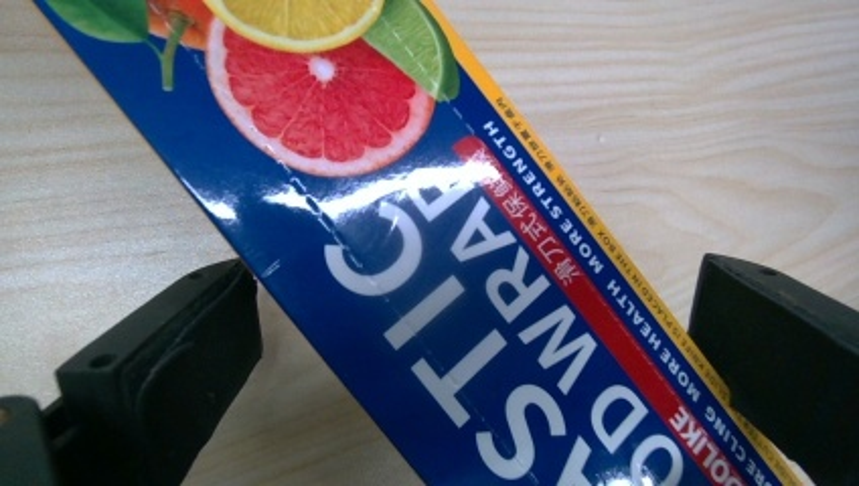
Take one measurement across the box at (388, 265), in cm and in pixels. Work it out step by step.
True size ≈ 4.5 cm
Endpoints: (304, 335), (539, 144)
Apparent size = √((539 - 304)² + (335 - 144)²) = 303 px
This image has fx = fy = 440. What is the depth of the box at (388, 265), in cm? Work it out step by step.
Depth = focal length · true size / apparent size = 440 · 4.5 / 303 = 6.5 cm
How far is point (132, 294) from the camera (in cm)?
9.9
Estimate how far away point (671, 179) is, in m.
0.15
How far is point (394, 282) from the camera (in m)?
0.06
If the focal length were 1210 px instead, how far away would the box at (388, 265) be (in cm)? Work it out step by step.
Depth = focal length · true size / apparent size = 1210 · 4.5 / 303 = 18.0 cm
